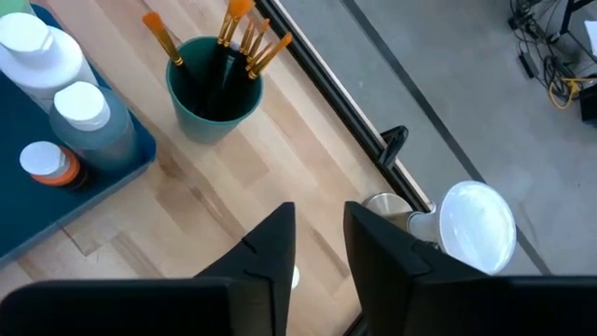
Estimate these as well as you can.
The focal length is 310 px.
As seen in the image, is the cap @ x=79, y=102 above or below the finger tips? Above.
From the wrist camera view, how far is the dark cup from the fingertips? About 20.2 cm.
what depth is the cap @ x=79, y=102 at About 19.3 cm.
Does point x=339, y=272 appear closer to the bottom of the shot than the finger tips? Yes.
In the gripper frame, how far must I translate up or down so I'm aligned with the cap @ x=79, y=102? Up by 2.6 cm.
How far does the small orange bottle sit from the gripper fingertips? About 23.8 cm.
